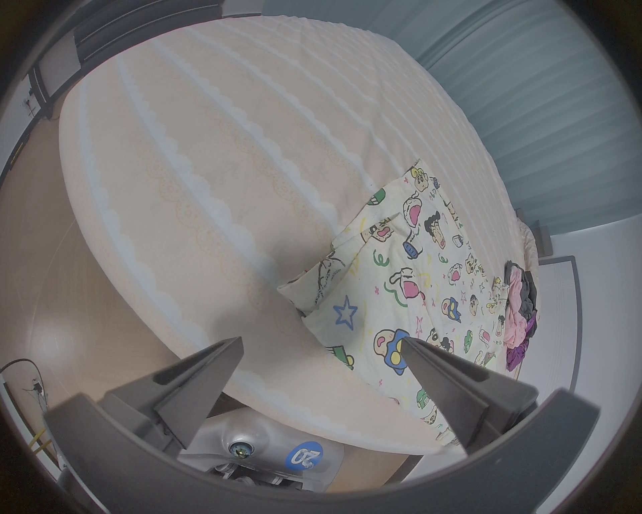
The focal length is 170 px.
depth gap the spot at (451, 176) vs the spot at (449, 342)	94 millimetres
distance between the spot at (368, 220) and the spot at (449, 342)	228 millimetres
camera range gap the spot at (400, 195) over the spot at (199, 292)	90 millimetres
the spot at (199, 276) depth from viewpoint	111 millimetres
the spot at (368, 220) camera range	175 millimetres
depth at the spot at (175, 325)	101 millimetres
